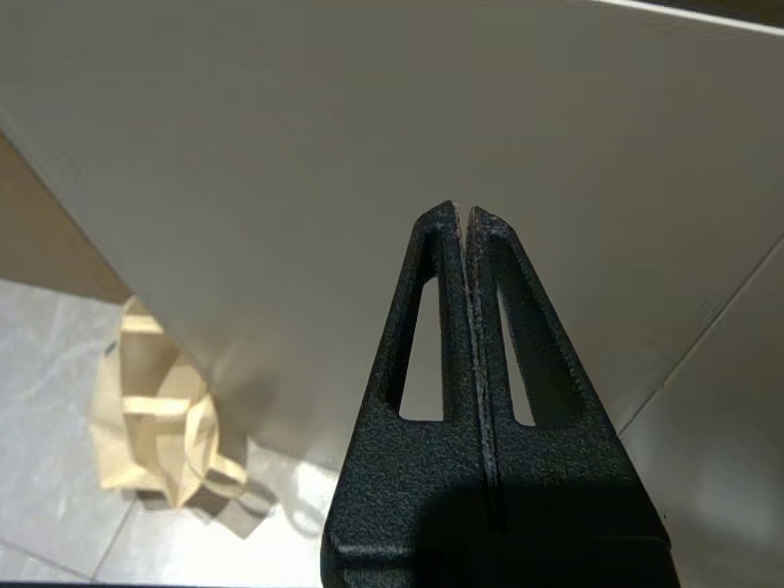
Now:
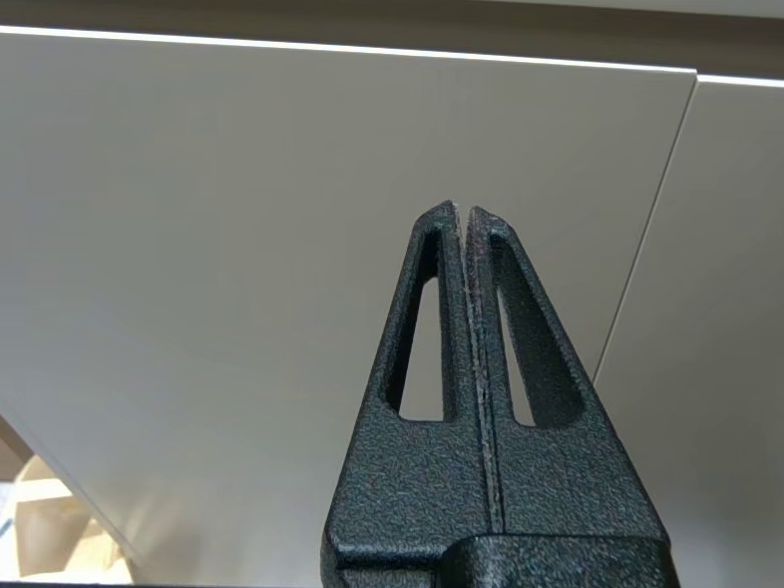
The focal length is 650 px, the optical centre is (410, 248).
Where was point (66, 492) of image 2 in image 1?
[160, 331]
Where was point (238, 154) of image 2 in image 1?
[354, 69]
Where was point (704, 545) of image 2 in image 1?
[764, 496]
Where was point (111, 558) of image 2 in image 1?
[199, 392]
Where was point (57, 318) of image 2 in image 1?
[161, 191]
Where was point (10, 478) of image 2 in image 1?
[116, 301]
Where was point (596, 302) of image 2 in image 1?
[716, 274]
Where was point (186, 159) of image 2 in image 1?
[298, 66]
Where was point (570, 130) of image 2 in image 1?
[737, 101]
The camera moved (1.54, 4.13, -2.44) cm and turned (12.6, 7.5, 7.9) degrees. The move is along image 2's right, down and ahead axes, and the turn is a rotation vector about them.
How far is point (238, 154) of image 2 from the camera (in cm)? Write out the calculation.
In image 1: (354, 69)
Lens distortion: small
Without the rotation = (354, 69) rotated by (-12.6, -7.5, -7.9) degrees = (256, 229)
Shift in y = 229 - 154 = 75 px
Pixels from centre = 229 - 248 = -19 px
Depth = (focal length * move down - pixels from centre * move ahead) / shift = (650 * 4.13 - (-19) * (-2.44)) / 75 = (2684.5 - 46.36) / 75 = 2638.14 / 75 = 35.2 cm
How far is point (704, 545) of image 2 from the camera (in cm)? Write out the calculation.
In image 1: (764, 496)
Lens distortion: small
Without the rotation = (764, 496) rotated by (-12.6, -7.5, -7.9) degrees = (732, 603)
Shift in y = 603 - 545 = 58 px
Pixels from centre = 603 - 248 = 355 px
Depth = (focal length * move down - pixels from centre * move ahead) / shift = (650 * 4.13 - 355 * (-2.44)) / 58 = (2684.5 - (-866.2)) / 58 = 3550.7 / 58 = 61.2 cm
